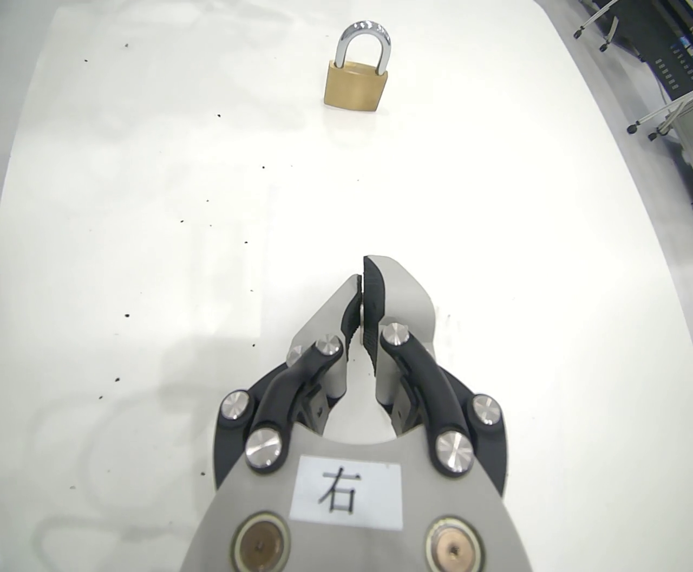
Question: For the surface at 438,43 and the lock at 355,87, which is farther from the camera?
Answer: the surface at 438,43

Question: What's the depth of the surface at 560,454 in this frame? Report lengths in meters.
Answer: 0.176 meters

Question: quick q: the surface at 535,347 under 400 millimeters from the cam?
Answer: yep

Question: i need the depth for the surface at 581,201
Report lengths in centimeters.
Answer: 25.7 centimeters

